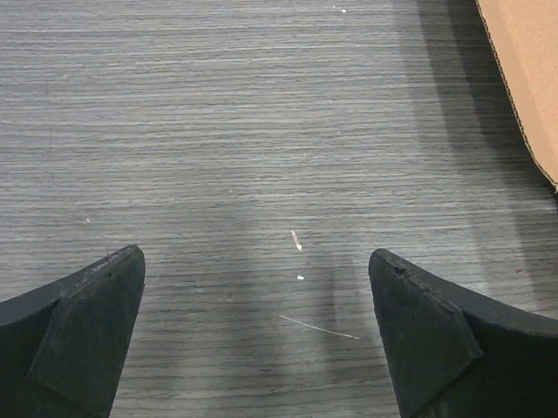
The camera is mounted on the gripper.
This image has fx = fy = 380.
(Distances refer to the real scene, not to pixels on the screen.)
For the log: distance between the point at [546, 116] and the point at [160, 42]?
21.7 centimeters
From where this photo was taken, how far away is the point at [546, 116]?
21.0 centimeters
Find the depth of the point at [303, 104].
20.4 centimeters
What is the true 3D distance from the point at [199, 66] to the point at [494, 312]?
18.5 centimeters
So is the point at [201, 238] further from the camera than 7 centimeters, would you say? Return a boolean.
True
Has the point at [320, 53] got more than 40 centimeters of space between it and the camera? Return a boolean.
False
